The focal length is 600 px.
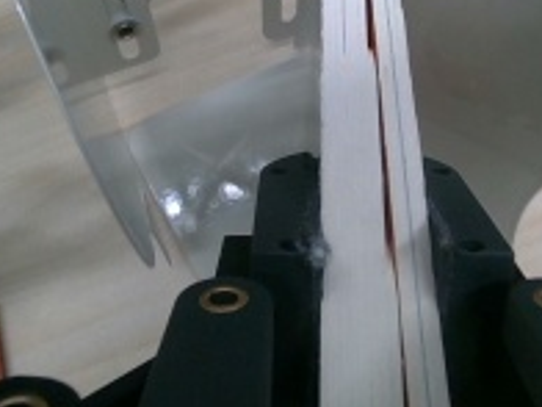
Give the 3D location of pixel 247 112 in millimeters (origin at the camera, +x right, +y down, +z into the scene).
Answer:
(-9, -36, 233)

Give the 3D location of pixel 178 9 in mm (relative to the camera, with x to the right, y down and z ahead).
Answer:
(-39, -82, 252)

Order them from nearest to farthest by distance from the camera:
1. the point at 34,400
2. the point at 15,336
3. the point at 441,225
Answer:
the point at 34,400
the point at 441,225
the point at 15,336

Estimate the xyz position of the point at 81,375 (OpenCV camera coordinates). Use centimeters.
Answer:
(-6.0, 5.5, 19.9)

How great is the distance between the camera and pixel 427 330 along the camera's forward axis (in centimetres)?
7.6

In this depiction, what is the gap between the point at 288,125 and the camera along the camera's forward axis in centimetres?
23.1

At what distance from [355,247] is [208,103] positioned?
0.539ft

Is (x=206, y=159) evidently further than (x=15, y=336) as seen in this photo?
Yes

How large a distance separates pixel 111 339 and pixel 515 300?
15.8 centimetres

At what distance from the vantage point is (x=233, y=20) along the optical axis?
0.820 feet

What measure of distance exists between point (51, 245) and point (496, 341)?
0.17 meters

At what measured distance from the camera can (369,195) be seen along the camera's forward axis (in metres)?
0.08

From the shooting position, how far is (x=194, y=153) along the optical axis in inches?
8.91

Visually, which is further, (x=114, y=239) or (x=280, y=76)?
(x=280, y=76)

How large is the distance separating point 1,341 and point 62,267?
3.0 cm

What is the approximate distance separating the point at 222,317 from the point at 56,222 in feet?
0.54

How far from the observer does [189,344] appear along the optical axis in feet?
0.22

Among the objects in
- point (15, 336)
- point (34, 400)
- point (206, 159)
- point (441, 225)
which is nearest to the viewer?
point (34, 400)

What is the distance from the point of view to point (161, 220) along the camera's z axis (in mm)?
217

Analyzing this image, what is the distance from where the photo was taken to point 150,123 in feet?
0.76

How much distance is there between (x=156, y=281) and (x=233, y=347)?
0.15 metres

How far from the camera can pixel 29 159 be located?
0.749ft

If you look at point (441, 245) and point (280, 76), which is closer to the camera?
point (441, 245)
